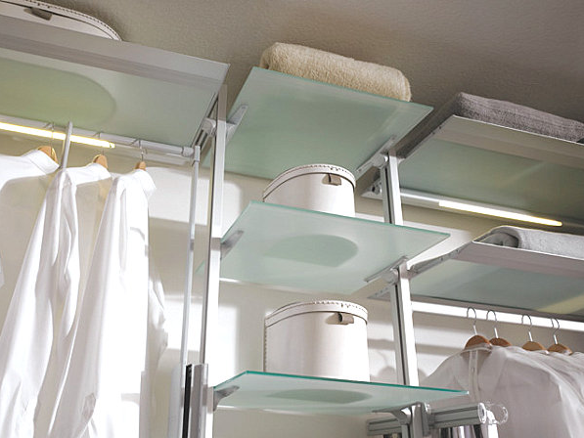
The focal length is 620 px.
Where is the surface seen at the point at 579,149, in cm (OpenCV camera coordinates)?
(72, -18, 156)

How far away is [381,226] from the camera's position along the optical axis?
1.25 metres

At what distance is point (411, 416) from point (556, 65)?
0.96 m

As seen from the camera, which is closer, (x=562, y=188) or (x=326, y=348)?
(x=326, y=348)

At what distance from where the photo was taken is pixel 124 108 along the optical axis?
4.52 feet

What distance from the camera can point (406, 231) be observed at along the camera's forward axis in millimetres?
1269

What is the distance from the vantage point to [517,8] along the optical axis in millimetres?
1425

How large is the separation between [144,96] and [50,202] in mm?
332

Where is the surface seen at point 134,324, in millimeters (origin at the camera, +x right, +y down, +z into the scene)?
(-268, 179, 1057)

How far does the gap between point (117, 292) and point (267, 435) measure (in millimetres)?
535

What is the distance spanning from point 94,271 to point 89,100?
46cm

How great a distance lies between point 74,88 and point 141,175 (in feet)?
0.81

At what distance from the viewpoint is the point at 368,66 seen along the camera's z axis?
141 cm

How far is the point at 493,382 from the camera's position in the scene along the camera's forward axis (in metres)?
1.30

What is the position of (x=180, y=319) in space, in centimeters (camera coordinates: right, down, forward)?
(-25, 22, 139)

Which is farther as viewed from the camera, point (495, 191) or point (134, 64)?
point (495, 191)

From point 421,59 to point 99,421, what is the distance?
112 cm

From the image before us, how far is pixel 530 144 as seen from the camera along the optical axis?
1540 millimetres

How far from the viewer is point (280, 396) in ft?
3.81

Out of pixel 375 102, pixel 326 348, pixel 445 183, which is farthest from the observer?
pixel 445 183

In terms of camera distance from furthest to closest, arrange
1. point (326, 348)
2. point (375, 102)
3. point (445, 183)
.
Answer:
point (445, 183) → point (375, 102) → point (326, 348)

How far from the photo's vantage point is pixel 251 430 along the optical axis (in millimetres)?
1365

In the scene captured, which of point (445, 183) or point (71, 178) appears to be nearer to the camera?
point (71, 178)
